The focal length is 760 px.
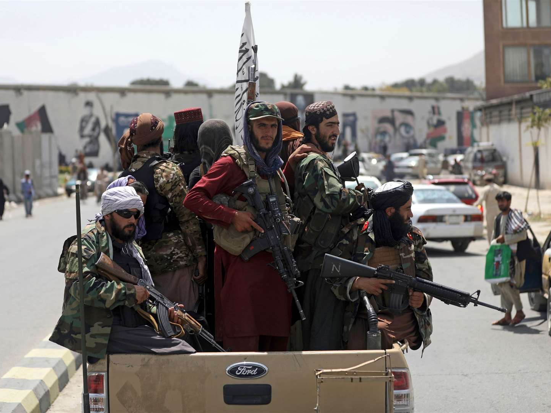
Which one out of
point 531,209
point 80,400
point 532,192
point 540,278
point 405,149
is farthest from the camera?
point 405,149

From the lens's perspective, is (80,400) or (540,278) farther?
(540,278)

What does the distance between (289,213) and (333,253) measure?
0.37 m

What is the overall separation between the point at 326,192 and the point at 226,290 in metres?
0.81

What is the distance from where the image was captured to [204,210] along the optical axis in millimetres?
4274

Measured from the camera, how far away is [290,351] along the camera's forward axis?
13.3ft

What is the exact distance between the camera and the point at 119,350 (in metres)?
3.84

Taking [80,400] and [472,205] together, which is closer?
[80,400]

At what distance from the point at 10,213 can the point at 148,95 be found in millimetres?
35547

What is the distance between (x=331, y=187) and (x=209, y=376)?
1.34 m

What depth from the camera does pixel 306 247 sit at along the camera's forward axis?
15.1ft

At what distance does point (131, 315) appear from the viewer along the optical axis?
4.00 metres

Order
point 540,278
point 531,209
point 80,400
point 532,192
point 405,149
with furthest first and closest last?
point 405,149 > point 532,192 > point 531,209 > point 540,278 > point 80,400

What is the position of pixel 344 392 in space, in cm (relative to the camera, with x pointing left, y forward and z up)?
(-32, 354, -87)

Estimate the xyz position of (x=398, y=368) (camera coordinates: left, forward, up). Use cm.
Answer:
(-59, 362, -78)

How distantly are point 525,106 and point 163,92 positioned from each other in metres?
36.4

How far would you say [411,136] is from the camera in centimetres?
7773

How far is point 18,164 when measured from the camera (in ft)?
126

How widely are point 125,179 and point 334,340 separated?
1.59 m

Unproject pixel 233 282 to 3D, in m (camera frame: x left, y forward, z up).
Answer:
(0.24, 4.33, -0.44)

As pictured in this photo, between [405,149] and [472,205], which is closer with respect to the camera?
[472,205]

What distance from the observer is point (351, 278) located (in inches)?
171

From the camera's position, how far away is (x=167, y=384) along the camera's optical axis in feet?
11.9
